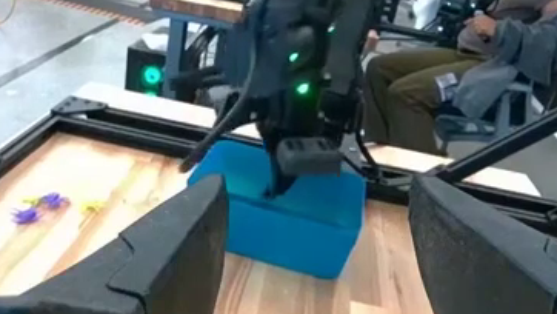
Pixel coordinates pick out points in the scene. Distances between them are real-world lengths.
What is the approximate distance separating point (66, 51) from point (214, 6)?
2.101 meters

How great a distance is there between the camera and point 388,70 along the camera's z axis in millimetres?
1955

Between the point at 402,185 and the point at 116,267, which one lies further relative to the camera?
the point at 402,185

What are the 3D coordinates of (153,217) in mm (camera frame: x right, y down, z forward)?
(-20, 10, 82)

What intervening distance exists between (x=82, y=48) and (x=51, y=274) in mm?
3289

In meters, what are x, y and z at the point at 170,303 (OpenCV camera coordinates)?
(-0.014, 0.019, 0.068)

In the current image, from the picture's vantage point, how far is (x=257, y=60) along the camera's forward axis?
41.4cm

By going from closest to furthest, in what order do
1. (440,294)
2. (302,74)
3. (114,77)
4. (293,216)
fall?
(440,294), (302,74), (293,216), (114,77)

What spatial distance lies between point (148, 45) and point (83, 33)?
185.7 cm

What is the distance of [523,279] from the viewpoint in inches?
2.62

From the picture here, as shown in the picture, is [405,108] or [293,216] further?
[405,108]

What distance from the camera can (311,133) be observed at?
0.502 metres

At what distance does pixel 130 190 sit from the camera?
603 mm

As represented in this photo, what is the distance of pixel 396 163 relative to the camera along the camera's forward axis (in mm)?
769

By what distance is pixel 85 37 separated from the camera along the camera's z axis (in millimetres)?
3613

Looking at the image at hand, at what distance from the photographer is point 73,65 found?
10.207 feet

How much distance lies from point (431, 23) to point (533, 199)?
119.4 cm
